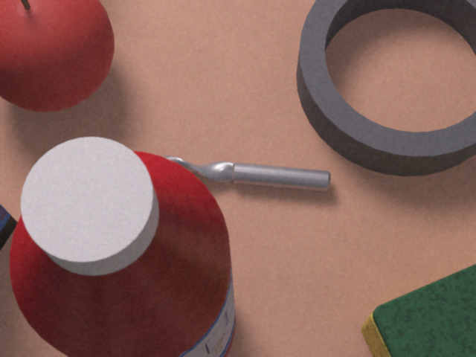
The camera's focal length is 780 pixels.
From the camera, how far is the bottle at (122, 255)?
17.5 centimetres
Who's farther from the camera here, the spot at pixel (460, 304) or the spot at pixel (276, 82)?
the spot at pixel (276, 82)
Kindly provide the distance between the spot at pixel (14, 307) and the spot at pixel (460, 304).
18.2 centimetres
What is the distance between the camera and the spot at pixel (150, 276)?
19.5 centimetres
please estimate depth for the spot at pixel (305, 178)
33.7 centimetres
Which one is deeper in the image, the spot at pixel (19, 45) or the spot at pixel (468, 88)?
the spot at pixel (468, 88)
The spot at pixel (14, 307) is how far from the camera?
32.8 centimetres
